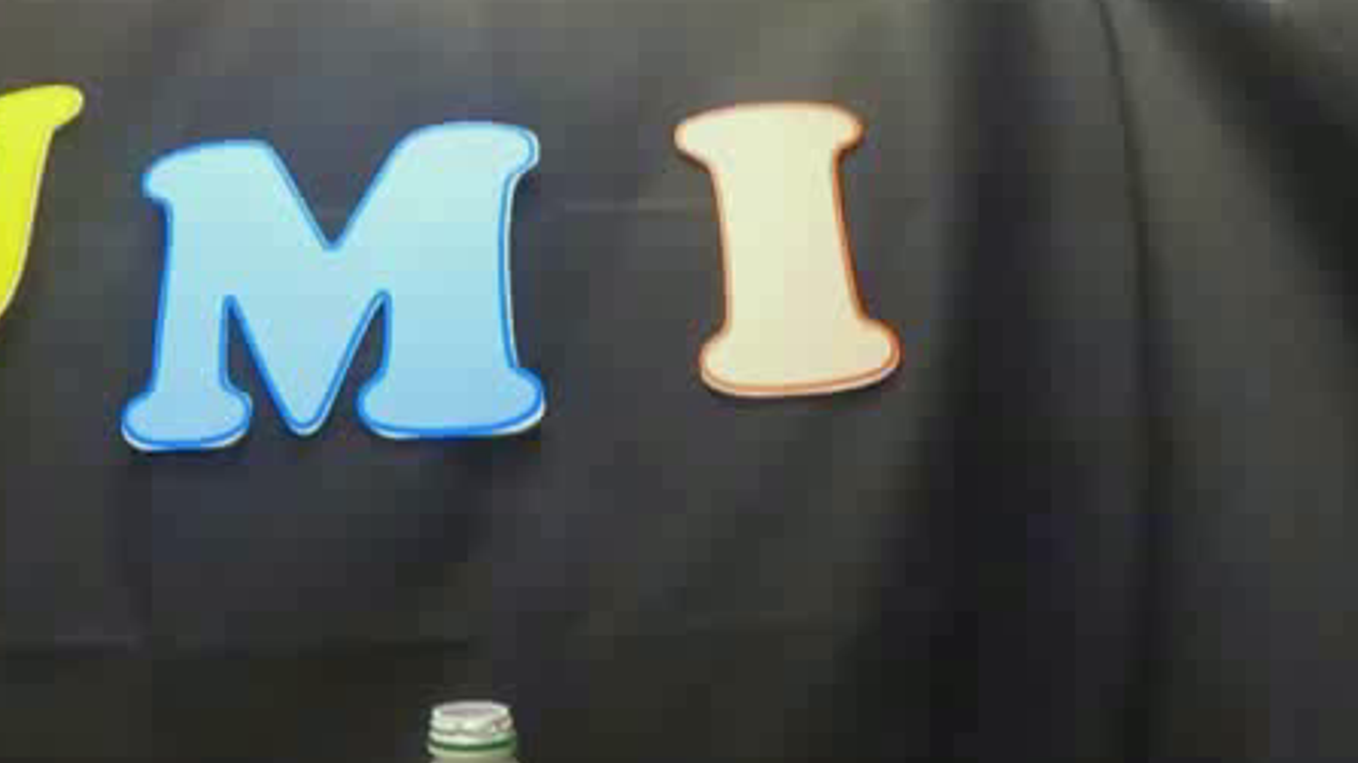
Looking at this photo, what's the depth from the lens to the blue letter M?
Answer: 74.4 cm.
